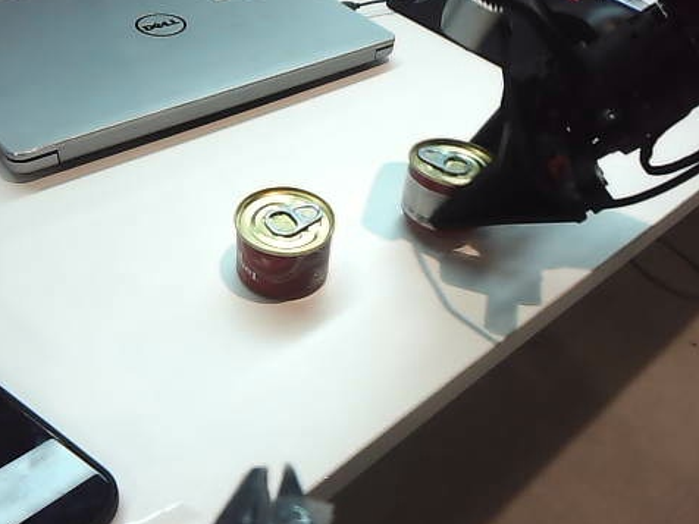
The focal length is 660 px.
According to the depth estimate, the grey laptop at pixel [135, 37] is 20.3 inches from the camera.
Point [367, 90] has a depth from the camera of 21.1 inches.
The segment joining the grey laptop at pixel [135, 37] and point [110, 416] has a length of 13.0 inches.
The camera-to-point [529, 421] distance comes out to 51.1 inches.
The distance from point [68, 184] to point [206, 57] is 6.1 inches.
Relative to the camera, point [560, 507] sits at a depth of 46.5 inches.
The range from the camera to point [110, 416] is 12.0 inches.
